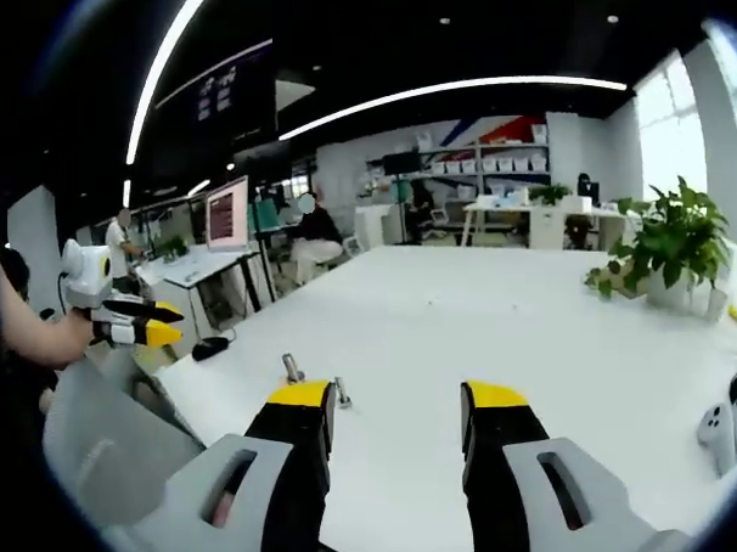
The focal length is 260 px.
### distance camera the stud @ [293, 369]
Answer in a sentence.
In this image, the depth of the stud @ [293, 369] is roughly 16.0in.

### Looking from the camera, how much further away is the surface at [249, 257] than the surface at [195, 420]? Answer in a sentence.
The depth of the surface at [249, 257] exceeds that of the surface at [195, 420] by 16.9in.

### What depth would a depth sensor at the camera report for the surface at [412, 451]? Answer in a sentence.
Along the camera's viewing axis, the surface at [412, 451] is 10.4in out.

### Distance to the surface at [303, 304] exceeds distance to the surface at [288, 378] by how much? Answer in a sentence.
Along the optical axis, the surface at [303, 304] is offset behind the surface at [288, 378] by 13.9in.

